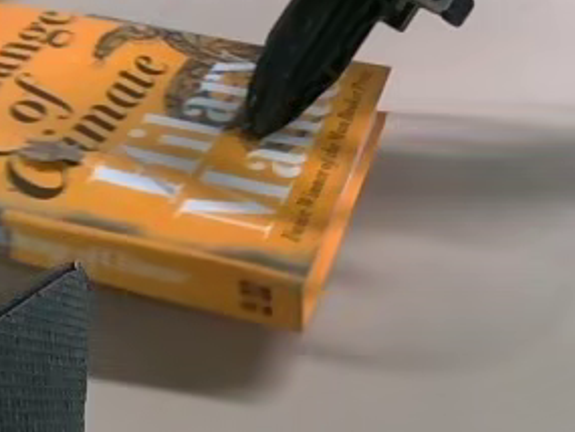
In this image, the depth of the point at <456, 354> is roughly 29.5 cm.
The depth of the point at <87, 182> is 29.7 cm.
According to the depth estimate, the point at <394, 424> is 26.6 cm from the camera.
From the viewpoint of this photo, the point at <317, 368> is 28.2 cm away.
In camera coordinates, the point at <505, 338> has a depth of 30.4 cm.
